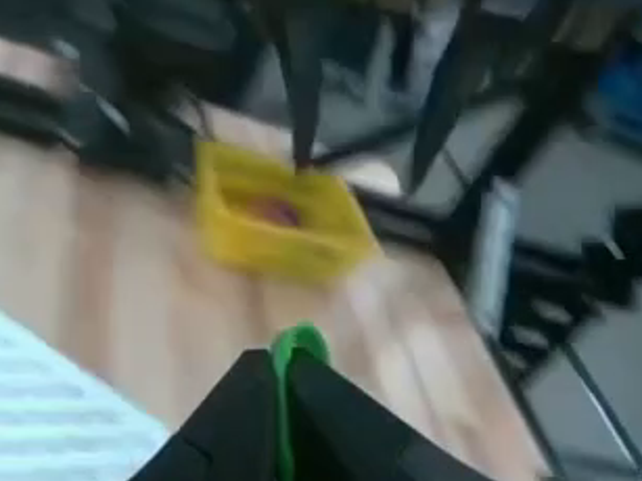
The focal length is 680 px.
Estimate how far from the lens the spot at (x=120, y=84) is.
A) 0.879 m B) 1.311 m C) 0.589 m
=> C) 0.589 m
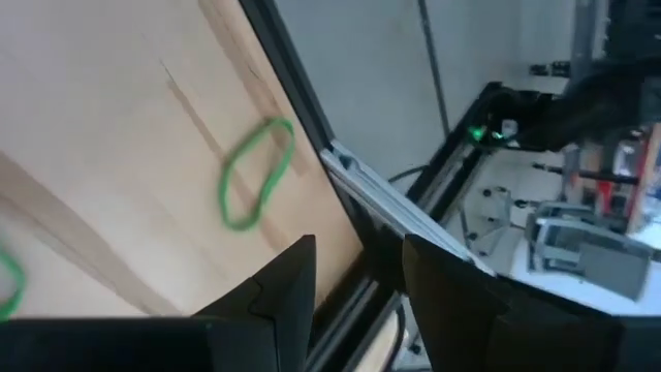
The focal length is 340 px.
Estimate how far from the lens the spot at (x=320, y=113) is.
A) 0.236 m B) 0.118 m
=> A) 0.236 m
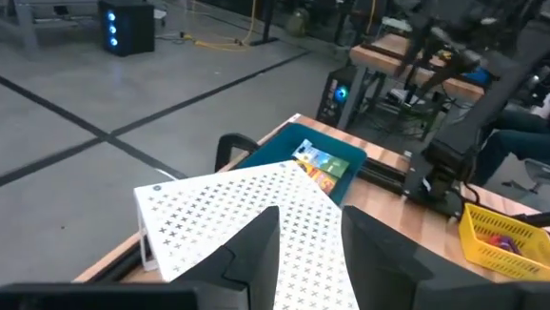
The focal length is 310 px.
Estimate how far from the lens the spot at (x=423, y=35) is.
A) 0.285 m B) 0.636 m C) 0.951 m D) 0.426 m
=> D) 0.426 m
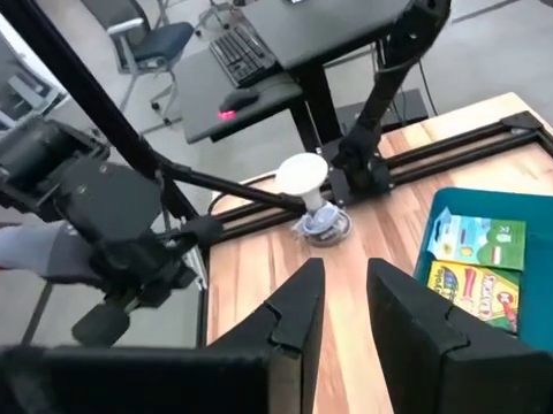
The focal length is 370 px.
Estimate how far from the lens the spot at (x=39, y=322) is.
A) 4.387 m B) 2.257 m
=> B) 2.257 m
